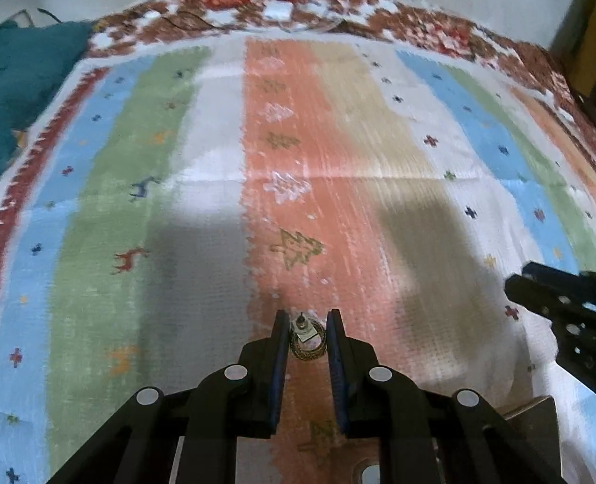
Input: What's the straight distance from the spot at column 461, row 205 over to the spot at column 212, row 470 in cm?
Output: ~31.5 cm.
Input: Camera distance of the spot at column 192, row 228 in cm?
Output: ~23.5 cm.
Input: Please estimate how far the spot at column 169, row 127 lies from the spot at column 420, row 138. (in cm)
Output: ~31.7 cm.
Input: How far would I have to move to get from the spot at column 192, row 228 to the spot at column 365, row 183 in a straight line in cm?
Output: ~17.1 cm.
